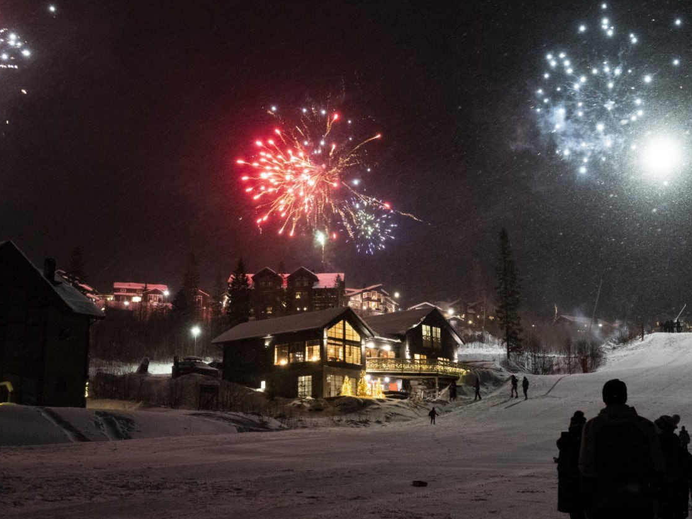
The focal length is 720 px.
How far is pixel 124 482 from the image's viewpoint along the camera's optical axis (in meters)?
14.4

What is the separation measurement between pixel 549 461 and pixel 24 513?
48.8ft

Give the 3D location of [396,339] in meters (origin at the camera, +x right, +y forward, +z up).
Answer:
(4.60, 63.74, -7.16)

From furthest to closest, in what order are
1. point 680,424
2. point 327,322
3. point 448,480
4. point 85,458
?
point 327,322 → point 680,424 → point 85,458 → point 448,480

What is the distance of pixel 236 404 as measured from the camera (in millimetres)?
45978

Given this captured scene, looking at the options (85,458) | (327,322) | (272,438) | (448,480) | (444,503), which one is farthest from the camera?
(327,322)

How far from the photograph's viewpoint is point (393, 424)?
38.0 metres

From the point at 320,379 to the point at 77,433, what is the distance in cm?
2797

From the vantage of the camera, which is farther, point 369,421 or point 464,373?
point 464,373

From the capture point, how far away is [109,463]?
17.5m

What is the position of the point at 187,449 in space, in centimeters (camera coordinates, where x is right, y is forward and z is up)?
(-465, 2166, -564)

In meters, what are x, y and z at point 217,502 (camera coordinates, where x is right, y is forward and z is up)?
(-2.12, 12.18, -4.07)

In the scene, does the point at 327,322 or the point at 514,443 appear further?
the point at 327,322

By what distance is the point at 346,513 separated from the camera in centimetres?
1131

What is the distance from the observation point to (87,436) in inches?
1041

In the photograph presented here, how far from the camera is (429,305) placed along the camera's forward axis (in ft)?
224

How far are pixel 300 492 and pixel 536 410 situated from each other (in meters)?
30.3

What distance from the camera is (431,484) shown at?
15274 mm

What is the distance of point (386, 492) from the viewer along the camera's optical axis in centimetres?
1384

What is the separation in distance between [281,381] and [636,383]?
26.6 m

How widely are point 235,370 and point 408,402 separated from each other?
20.3 m

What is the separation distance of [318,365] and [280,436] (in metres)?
26.3

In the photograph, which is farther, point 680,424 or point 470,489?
point 680,424
